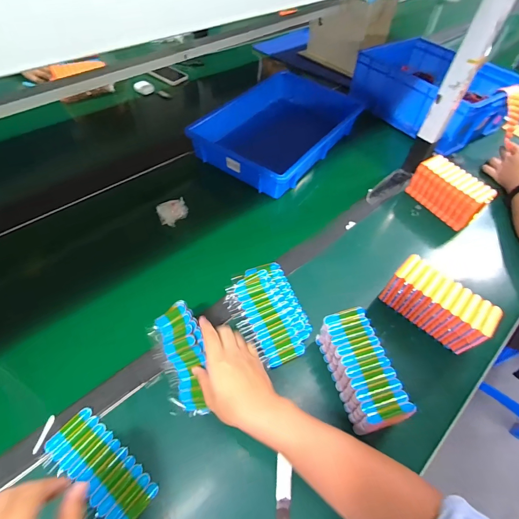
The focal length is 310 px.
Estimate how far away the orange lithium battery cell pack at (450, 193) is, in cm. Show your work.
Edges: (419, 164), (481, 210)
Physical span ≈ 18.0 cm
Span in the image = √((481 − 419)² + (210 − 164)²) = 77 px
Depth = focal length × physical span / span in the image = 310 × 18.0 / 77 = 72.5 cm
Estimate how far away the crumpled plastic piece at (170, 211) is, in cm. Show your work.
Edges: (159, 218), (187, 206)
Physical span ≈ 6.6 cm
Span in the image = √((187 − 159)² + (218 − 206)²) = 30 px
Depth = focal length × physical span / span in the image = 310 × 6.6 / 30 = 68.2 cm
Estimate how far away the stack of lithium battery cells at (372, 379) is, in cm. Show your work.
Edges: (338, 312), (388, 426)
Physical span ≈ 18.4 cm
Span in the image = √((388 − 338)² + (426 − 312)²) = 124 px
Depth = focal length × physical span / span in the image = 310 × 18.4 / 124 = 46.0 cm
